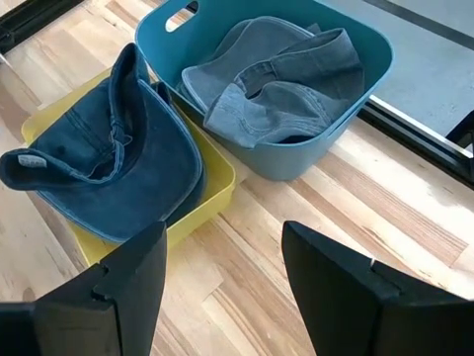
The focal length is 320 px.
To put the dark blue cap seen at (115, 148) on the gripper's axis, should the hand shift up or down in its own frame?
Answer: Shift down.
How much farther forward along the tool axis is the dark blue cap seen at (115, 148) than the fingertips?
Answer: Roughly 10.4 inches.
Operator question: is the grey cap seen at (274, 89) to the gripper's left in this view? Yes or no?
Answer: no
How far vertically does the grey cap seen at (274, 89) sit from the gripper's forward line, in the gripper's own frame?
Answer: Nudge it 0.8 inches up.
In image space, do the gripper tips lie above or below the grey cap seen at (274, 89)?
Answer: In the camera image, the gripper tips are below the grey cap seen at (274, 89).
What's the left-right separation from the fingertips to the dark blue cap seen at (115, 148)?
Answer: Close to 4.3 inches left.
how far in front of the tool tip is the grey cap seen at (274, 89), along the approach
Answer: Something like 12.2 inches.
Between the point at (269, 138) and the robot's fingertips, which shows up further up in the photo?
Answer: The point at (269, 138) is further up in the photo.
